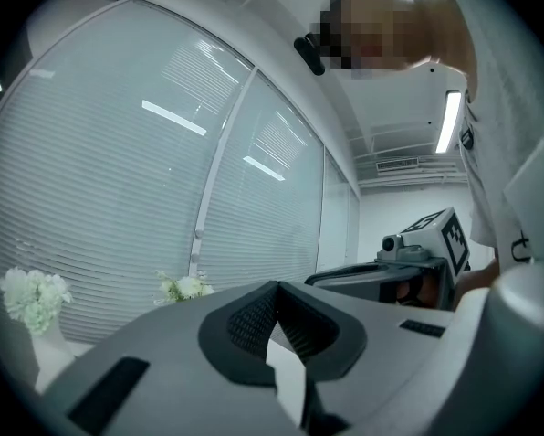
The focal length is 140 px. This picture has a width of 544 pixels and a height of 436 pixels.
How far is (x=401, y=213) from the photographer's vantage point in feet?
8.256

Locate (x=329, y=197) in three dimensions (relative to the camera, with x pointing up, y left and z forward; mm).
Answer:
(242, -691, 1553)

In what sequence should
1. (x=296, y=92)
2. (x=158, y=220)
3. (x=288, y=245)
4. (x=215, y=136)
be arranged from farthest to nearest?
(x=296, y=92)
(x=288, y=245)
(x=215, y=136)
(x=158, y=220)

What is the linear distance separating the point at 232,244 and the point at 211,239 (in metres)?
0.112

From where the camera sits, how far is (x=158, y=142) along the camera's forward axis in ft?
1.341

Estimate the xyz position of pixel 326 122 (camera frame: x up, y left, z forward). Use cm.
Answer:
(131.7, -74.0, 159.8)

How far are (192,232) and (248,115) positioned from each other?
0.739 meters

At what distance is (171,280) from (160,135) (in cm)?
52.8

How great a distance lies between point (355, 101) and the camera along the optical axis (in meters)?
1.617

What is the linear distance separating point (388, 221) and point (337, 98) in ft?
9.393

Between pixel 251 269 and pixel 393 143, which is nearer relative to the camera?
pixel 251 269

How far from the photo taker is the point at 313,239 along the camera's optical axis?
123.2 centimetres

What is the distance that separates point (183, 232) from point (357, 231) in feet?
10.690

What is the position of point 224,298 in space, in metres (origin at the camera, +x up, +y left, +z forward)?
(-0.053, 0.031, 0.080)

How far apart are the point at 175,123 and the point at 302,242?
1.104m

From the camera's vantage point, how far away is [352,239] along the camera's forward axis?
8.021 ft

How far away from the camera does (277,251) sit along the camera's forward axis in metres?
0.880

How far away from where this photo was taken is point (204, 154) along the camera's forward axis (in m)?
0.552

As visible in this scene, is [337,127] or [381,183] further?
[381,183]

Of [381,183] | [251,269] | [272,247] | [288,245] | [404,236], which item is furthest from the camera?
[381,183]

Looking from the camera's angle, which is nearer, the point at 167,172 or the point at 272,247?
the point at 167,172

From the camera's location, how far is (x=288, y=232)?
0.975 m

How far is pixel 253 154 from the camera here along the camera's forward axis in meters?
0.757
